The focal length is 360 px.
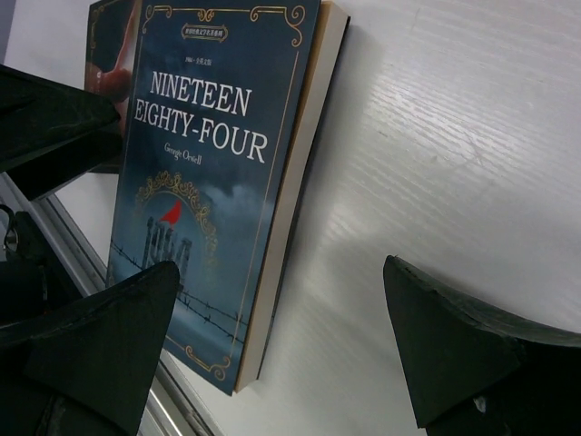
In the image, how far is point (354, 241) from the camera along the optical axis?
0.574 feet

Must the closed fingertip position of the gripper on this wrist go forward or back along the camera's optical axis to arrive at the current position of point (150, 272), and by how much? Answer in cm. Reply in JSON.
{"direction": "back", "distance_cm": 2.5}

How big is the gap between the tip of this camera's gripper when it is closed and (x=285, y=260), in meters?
0.049

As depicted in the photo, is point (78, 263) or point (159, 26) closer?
point (159, 26)

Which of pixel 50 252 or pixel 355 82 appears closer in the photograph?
pixel 355 82

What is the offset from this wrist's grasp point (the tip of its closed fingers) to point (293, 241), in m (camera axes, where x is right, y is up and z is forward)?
(0.006, 0.008, 0.046)

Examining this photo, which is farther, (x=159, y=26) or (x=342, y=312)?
(x=159, y=26)

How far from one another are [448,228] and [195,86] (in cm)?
14.5

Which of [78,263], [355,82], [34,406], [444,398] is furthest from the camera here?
[78,263]

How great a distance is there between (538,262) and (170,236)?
184mm

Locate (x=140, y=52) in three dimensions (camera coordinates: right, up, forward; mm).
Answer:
(-96, 107, 225)

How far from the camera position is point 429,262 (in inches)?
6.10

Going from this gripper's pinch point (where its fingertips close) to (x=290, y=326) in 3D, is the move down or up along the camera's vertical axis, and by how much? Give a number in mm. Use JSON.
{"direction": "down", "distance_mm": 40}

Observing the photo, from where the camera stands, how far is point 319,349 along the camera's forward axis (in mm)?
188

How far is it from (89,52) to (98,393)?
0.307 meters

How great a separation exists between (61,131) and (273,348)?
0.158 m

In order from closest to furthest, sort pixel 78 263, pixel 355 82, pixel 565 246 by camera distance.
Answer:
pixel 565 246, pixel 355 82, pixel 78 263

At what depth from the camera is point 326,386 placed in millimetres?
186

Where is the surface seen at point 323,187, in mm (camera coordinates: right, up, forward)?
(16, 17, 184)

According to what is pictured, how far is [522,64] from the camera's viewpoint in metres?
0.134

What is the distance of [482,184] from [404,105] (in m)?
0.048

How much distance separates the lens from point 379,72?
166 millimetres

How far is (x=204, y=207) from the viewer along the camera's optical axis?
0.193 meters

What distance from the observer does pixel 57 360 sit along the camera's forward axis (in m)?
0.073

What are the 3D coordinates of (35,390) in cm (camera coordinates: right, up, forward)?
(-4.9, -3.2, 6.7)

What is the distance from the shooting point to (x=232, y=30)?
0.173 meters

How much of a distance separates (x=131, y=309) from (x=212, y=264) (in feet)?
0.289
